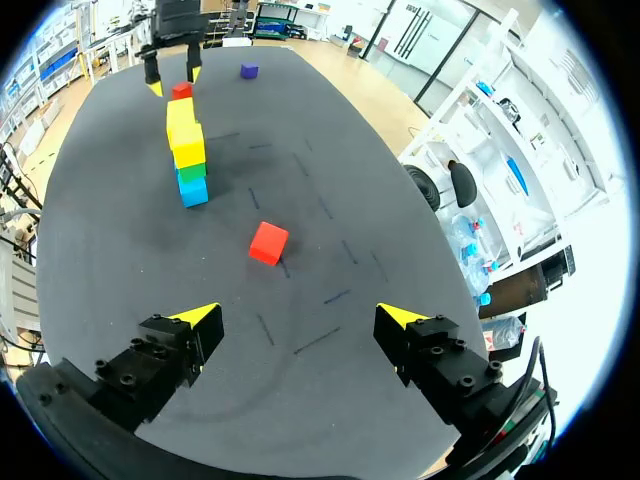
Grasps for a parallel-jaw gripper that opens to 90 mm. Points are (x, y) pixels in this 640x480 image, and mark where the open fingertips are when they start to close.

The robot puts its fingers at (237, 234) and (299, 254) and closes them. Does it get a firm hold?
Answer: Yes

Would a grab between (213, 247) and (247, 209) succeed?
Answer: No

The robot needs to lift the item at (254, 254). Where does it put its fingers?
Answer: [[245, 238], [289, 256]]

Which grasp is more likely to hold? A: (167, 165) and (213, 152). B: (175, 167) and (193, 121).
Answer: A

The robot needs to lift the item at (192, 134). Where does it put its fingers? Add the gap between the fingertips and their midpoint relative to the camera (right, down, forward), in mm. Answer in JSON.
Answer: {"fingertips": [[162, 148], [207, 136]], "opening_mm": 53, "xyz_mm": [-133, -100, 188]}

